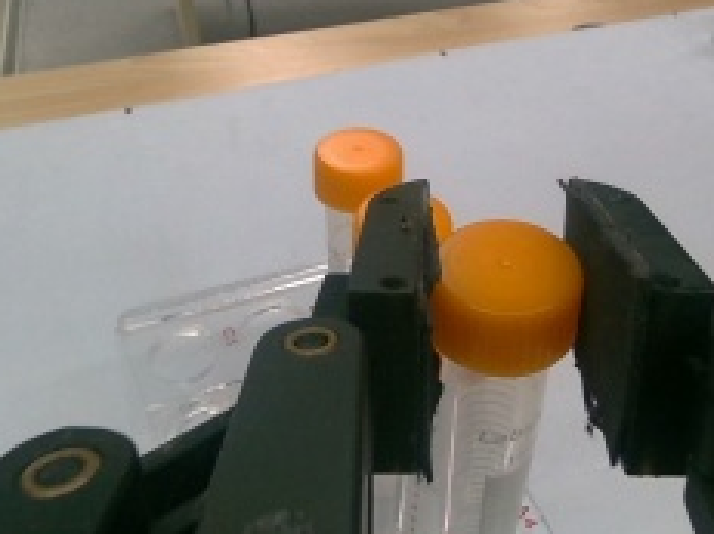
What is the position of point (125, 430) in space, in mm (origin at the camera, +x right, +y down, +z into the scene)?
(-79, 56, 244)

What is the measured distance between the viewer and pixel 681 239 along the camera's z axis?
30.7cm

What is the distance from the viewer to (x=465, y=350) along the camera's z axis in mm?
95

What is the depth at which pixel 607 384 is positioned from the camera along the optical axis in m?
0.087

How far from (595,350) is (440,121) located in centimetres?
30.4

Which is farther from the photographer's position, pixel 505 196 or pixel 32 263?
pixel 505 196

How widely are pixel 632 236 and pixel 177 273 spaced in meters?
0.241

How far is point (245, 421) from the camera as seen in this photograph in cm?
6.4

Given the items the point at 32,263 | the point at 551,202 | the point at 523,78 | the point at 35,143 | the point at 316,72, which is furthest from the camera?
the point at 316,72

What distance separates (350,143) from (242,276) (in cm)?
14.9

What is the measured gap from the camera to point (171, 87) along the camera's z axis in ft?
1.464

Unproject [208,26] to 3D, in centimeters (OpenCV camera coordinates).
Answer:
(-34.8, -57.4, 160.6)

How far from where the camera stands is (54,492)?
2.39 inches

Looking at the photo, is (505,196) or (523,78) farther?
(523,78)

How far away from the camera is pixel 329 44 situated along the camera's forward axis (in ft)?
1.597

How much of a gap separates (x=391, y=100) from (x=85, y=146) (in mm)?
169

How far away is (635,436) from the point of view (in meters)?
0.082

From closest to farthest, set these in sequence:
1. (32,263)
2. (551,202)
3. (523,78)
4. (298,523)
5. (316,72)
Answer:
(298,523) < (32,263) < (551,202) < (523,78) < (316,72)

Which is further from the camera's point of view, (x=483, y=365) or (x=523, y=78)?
(x=523, y=78)

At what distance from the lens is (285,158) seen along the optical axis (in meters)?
0.355

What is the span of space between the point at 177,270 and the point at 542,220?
169 mm

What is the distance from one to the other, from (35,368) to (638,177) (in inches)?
11.44

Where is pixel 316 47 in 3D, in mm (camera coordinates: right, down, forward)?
(-28, -159, 484)
